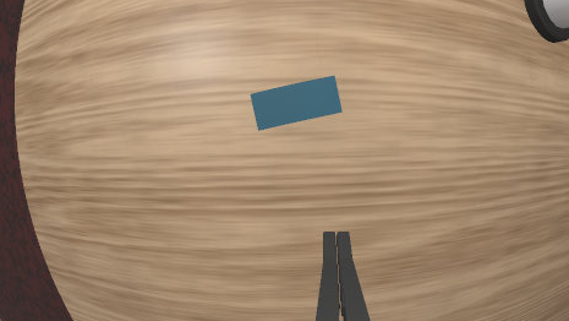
| distance from the point at x=180, y=162 to the block seen at x=296, y=102 | 12.7 cm. |
| depth at the block seen at x=296, y=102 | 20.2 cm. |
| the point at x=180, y=162 z-depth | 24.6 cm. |
| camera depth of the point at x=180, y=221 | 25.8 cm. |
| the point at x=132, y=156 distance from lens | 24.9 cm. |
| range to the point at x=120, y=277 | 28.3 cm. |
| straight-line distance the point at x=185, y=163 to the point at x=180, y=221 | 6.1 cm. |
| the point at x=422, y=238 to the point at x=120, y=277 straight line | 36.9 cm. |
